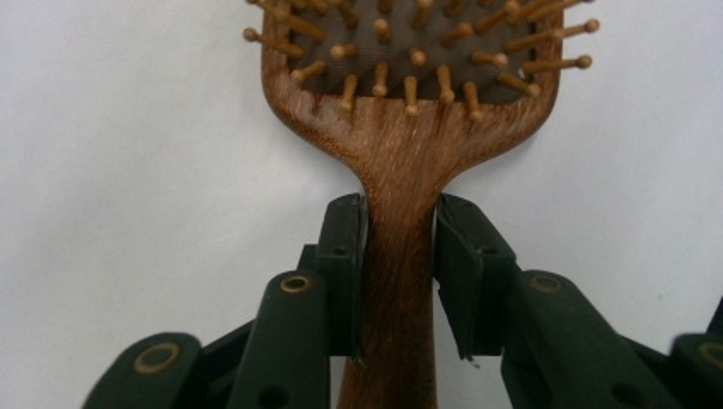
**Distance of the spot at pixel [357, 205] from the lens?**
9 cm.

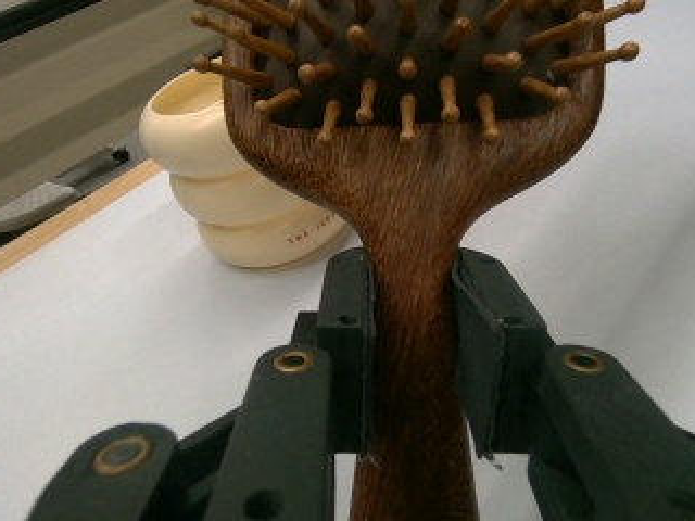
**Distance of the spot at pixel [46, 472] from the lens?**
22 cm.

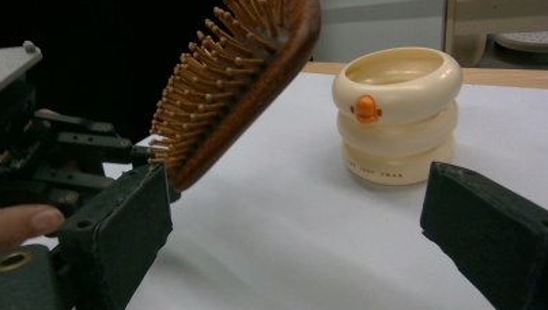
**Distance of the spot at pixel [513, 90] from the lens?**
35 cm.

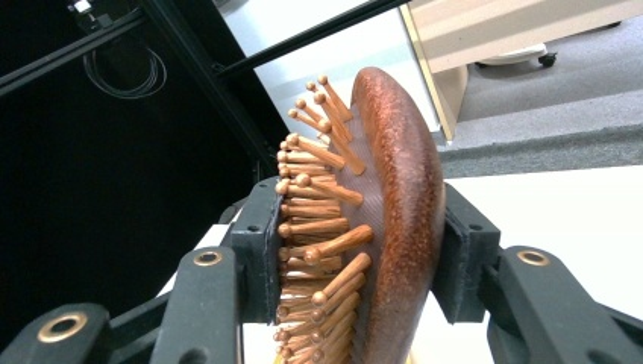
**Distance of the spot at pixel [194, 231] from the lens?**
143 cm.

